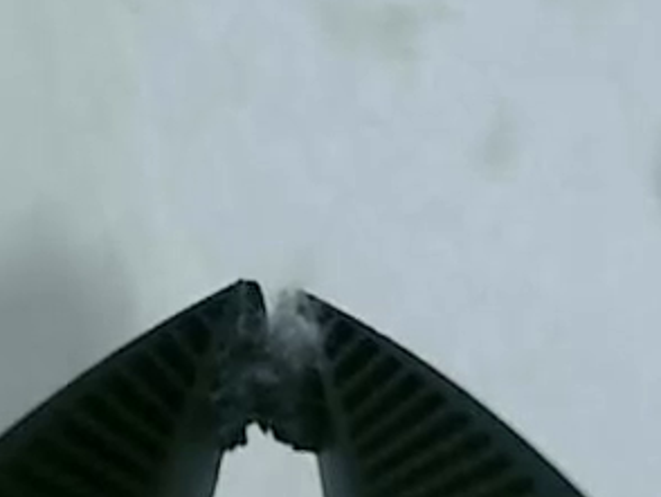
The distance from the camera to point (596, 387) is 15.7 cm.
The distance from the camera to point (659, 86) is 16.6 cm.
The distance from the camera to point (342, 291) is 14.4 cm.
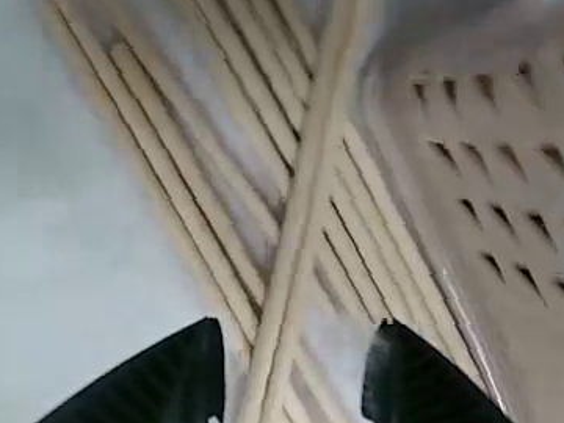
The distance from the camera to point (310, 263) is 22.6 cm.
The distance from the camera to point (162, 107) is 20.5 cm.
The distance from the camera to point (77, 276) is 21.3 cm.
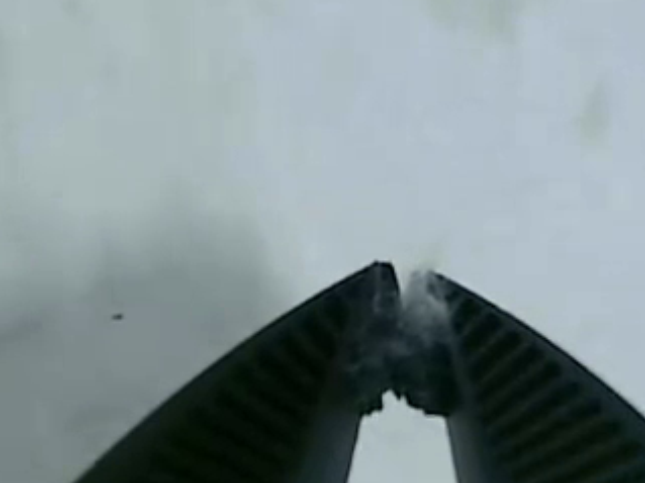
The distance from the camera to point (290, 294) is 13.4 cm.
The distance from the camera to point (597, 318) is 14.3 cm.
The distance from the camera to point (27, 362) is 12.7 cm.
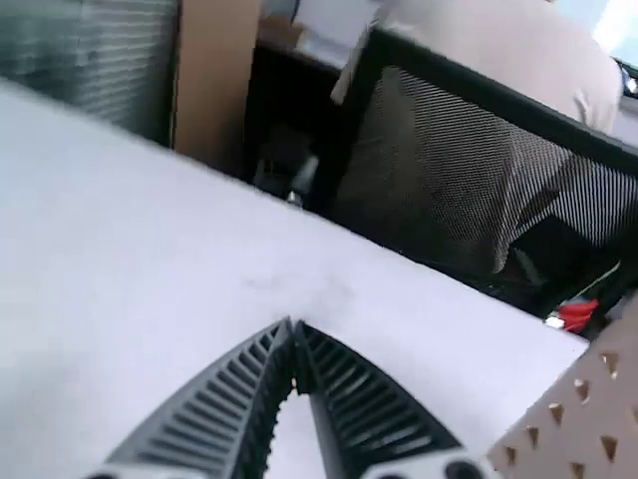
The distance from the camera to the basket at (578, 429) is 16.5 cm.
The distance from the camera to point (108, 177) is 33.2 cm.
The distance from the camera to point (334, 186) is 60.0 cm.
